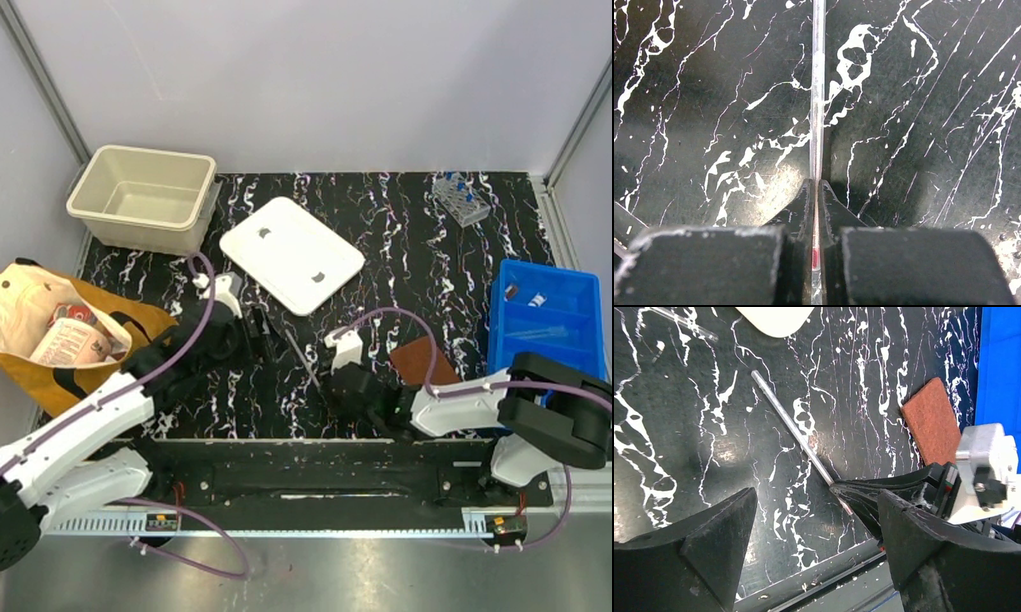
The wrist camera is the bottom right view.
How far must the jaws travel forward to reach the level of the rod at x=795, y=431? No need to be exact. Roughly 12 cm ahead of the tips.
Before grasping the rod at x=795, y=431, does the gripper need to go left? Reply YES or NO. YES
